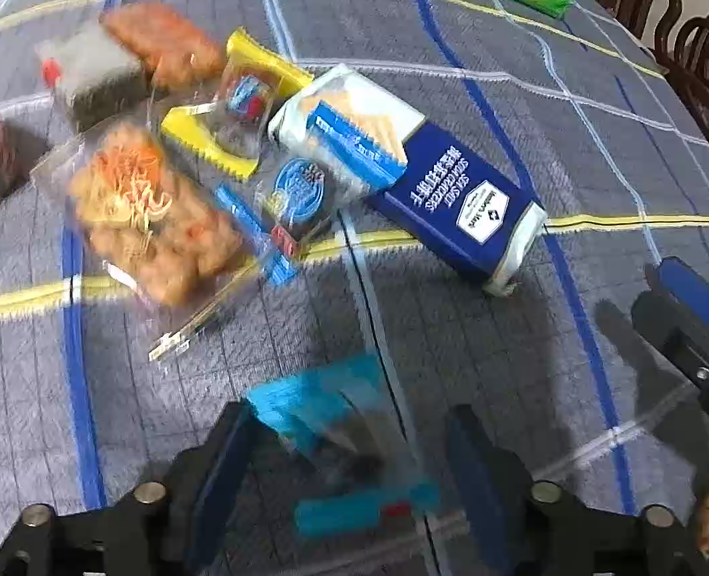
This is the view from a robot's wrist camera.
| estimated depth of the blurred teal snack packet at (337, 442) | 109 mm |
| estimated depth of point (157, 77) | 143 mm |
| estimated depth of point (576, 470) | 144 mm |
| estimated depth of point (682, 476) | 160 mm |
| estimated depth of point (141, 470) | 106 mm |
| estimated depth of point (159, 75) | 143 mm |
